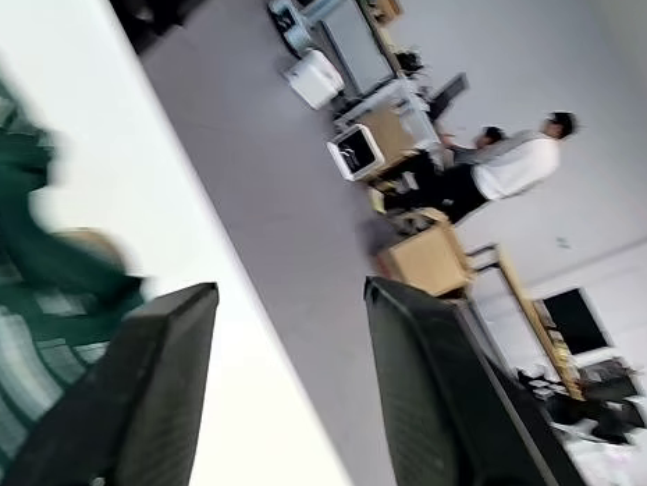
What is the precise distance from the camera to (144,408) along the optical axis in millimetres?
59

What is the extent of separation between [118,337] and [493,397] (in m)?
0.059

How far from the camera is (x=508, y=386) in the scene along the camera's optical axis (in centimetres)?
6.4

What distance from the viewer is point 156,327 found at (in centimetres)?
7.1

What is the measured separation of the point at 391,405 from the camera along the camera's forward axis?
8.5 centimetres

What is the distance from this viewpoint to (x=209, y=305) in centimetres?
9.2

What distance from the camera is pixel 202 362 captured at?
88 millimetres

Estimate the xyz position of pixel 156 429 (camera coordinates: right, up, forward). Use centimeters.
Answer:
(-2.5, -2.8, 6.3)

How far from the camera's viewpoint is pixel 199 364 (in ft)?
0.281

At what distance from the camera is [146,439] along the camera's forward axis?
0.195ft

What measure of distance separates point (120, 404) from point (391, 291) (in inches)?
2.05

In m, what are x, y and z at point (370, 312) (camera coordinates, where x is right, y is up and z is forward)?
(0.011, -0.016, 0.097)

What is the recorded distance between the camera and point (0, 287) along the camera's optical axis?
214 millimetres

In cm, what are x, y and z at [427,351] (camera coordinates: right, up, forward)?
(1.6, -1.7, 6.8)
